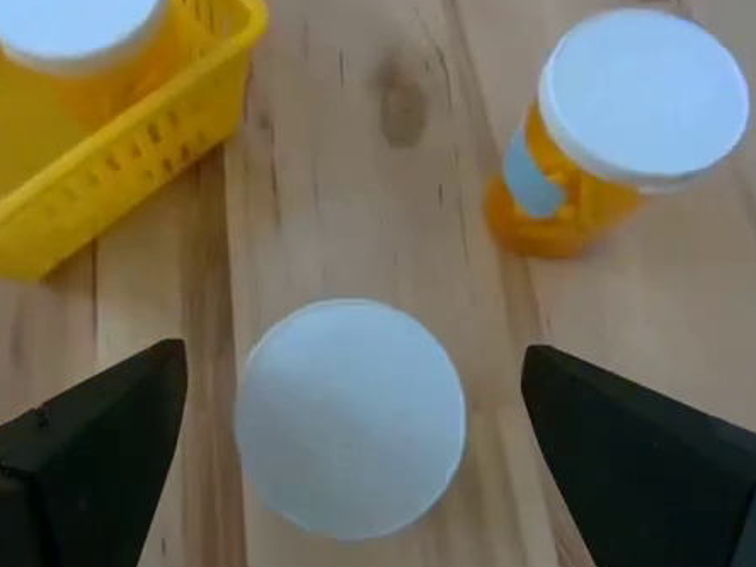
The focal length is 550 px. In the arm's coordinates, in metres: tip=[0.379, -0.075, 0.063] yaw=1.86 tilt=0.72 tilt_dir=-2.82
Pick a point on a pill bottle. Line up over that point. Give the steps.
Pill bottle: pixel (349, 412)
Going straight down, the gripper lands at: (364, 373)
Gap right in the image: about -0.002 m
Gap up in the image: about -0.008 m
Image right, in the arm's axes = (cos(yaw), sin(yaw)) = (cos(1.86), sin(1.86)) = (-0.285, 0.958)
Image up, in the arm's axes = (-sin(yaw), cos(yaw)) = (-0.958, -0.285)
Move = gap right * image right + gap up * image up = -0.002 * (-0.285, 0.958) + (-0.008) * (-0.958, -0.285) = (0.008, 0.000) m
New position = tip + move = (0.379, -0.075) + (0.008, 0.000) = (0.387, -0.075) m
Distance to move = sqrt(0.008^2 + 0.000^2) = 0.008 m
Lined up to begin with (within 0.02 m)? 0.008 < 0.02, so yes
